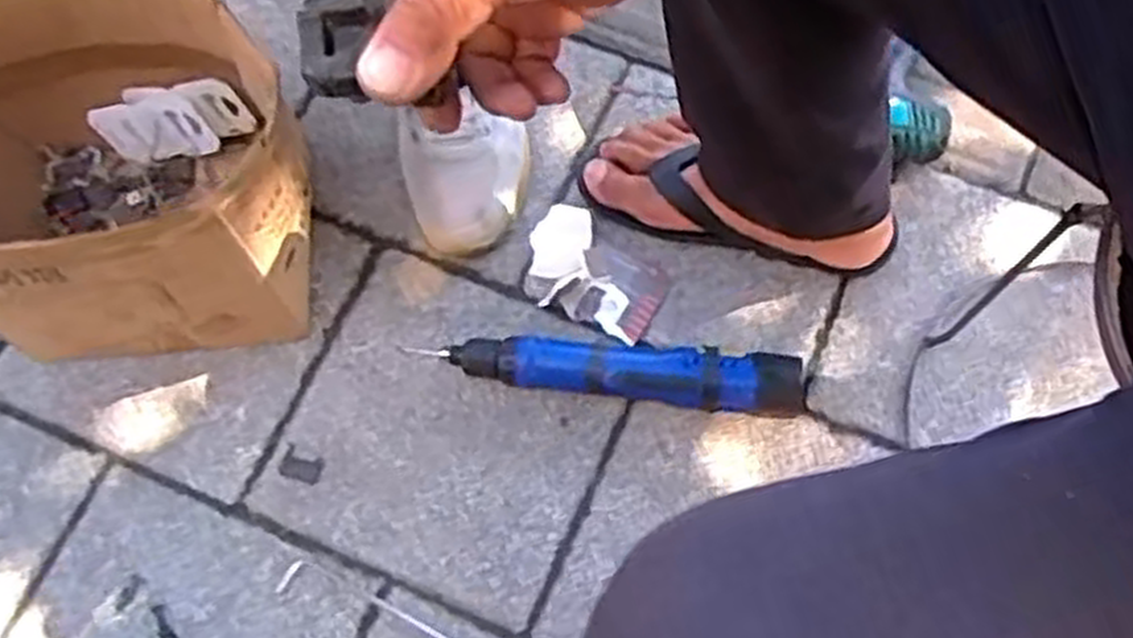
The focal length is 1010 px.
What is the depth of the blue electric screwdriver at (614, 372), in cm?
80.4
